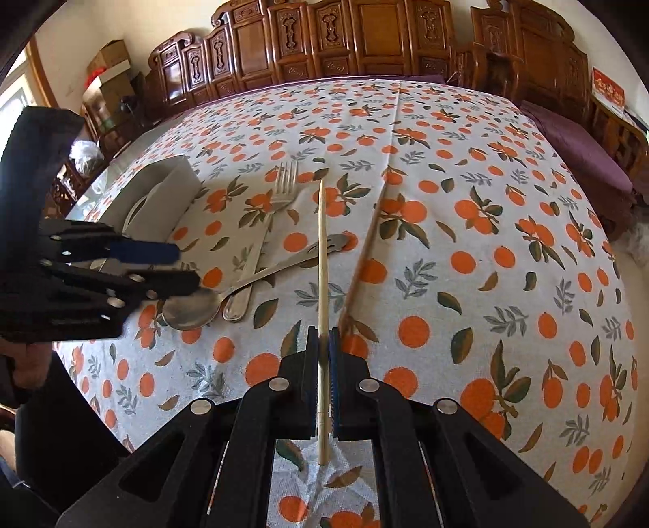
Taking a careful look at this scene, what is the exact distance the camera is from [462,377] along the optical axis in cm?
12.8

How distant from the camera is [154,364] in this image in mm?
167

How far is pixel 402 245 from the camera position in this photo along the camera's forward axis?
0.622ft

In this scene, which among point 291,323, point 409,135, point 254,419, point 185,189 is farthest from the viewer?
point 409,135

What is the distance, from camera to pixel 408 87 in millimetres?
431

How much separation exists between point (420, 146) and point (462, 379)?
26.9 centimetres

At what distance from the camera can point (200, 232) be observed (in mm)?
246

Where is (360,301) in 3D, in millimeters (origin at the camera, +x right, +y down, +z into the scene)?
(26, 19, 170)

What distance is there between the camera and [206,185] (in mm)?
302

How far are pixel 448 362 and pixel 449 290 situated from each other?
0.170 feet

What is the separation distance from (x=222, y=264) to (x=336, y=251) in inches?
4.05

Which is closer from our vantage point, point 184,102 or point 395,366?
point 395,366

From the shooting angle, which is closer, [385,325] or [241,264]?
[385,325]

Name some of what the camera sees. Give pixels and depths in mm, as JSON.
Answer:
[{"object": "spoon", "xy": [191, 311], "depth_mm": 173}, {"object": "pale wooden chopstick", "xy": [323, 260], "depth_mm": 154}, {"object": "orange-print cloth", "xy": [467, 252], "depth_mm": 176}, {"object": "metal fork", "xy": [260, 240], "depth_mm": 219}]

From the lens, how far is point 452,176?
22.8 centimetres

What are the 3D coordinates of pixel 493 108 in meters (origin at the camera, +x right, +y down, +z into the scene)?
(0.355, -0.345, 0.343)

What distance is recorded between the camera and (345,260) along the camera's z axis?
19.2cm

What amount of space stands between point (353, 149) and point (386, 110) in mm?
155
